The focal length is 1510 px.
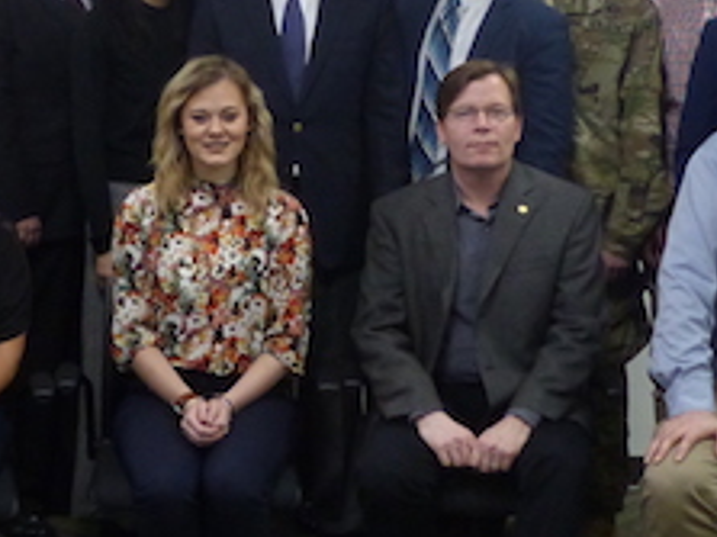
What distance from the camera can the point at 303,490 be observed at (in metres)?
3.16

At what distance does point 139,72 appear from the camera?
11.5ft

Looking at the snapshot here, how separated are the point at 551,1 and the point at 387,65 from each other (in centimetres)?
49

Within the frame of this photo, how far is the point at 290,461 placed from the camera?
3.13 m

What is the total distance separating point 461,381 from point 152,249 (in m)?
0.71

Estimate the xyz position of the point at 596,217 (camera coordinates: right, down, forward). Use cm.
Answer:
(49, -11, 322)

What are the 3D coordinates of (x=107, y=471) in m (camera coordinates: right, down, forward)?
(-0.52, 0.42, 3.09)

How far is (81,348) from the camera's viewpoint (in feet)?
12.9

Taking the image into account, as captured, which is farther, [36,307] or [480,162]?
[36,307]

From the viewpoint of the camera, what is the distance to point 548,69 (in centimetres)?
346

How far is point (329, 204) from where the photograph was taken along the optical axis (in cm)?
348

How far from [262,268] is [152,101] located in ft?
1.97

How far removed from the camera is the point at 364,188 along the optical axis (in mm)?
3540

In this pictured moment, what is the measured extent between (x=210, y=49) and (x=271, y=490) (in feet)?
3.48

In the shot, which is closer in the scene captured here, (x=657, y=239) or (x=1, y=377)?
(x=1, y=377)

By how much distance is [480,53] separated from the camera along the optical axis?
345cm

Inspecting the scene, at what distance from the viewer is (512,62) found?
3.45 m

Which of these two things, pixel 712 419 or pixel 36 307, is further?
pixel 36 307

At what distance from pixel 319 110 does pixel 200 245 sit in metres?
0.51

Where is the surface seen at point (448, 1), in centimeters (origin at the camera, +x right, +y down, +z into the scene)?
(21, -62, 352)

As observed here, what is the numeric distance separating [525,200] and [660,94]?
623 mm
